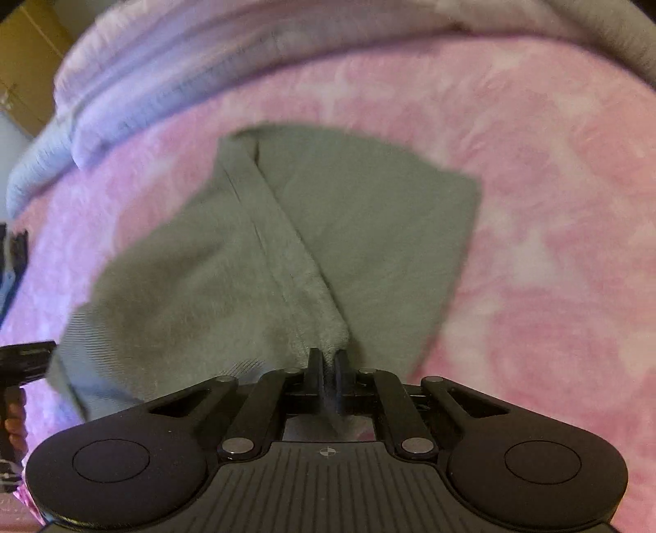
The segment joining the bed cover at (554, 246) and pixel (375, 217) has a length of 17 cm.
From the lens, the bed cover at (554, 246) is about 23 cm away.
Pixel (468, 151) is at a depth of 29 cm.
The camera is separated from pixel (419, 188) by 28 cm.
